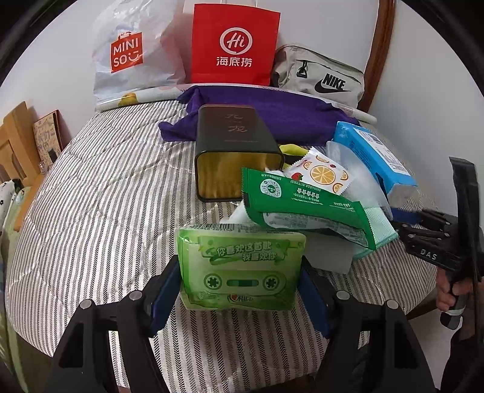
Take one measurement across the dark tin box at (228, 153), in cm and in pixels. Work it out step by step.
Physical span ≈ 7.5 cm
Edge pixels: (194, 153), (282, 153)
Span in the image = 282 − 194 = 88 px
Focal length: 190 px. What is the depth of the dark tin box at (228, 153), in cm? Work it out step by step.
Distance from the camera = focal length × physical span / span in the image = 190 × 7.5 / 88 = 16.2 cm
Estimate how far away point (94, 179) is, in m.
0.197
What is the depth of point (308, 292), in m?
0.085
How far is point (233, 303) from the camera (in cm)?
9.7
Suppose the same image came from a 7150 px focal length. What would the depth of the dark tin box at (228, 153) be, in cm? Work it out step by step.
Distance from the camera = focal length × physical span / span in the image = 7150 × 7.5 / 88 = 609.4 cm
